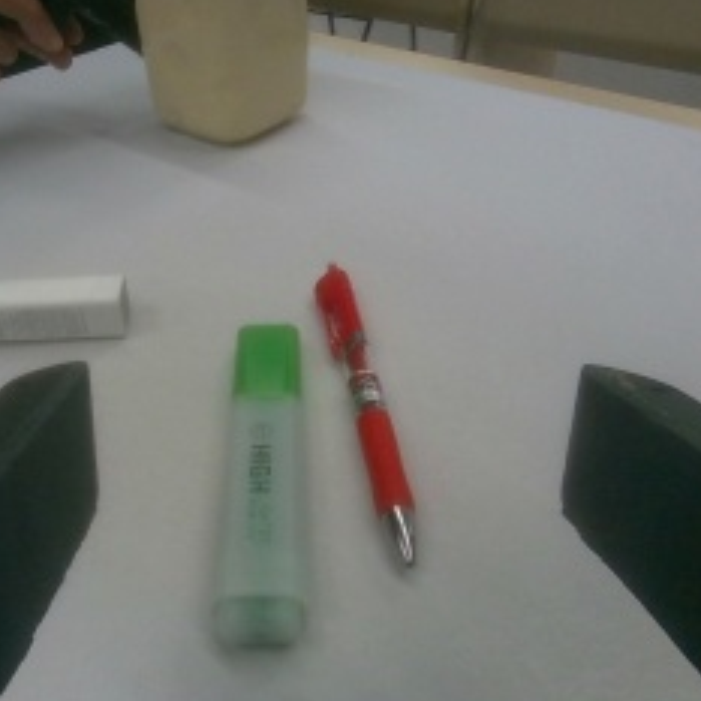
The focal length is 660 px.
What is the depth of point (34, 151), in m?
0.418
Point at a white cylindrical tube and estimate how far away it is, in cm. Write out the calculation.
Location: (70, 308)
Endpoints: (11, 280), (13, 337)
Size in pixels = √((13 − 11)² + (337 − 280)²) = 57 px
Actual size ≈ 2.3 cm
Depth = focal length × actual size ÷ size in pixels = 660 × 2.3 ÷ 57 = 26.6 cm
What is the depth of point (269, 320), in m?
0.274
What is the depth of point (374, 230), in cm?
32.6
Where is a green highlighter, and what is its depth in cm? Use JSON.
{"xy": [260, 606], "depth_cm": 16.2}
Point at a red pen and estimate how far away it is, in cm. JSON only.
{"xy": [335, 296], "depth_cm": 26.7}
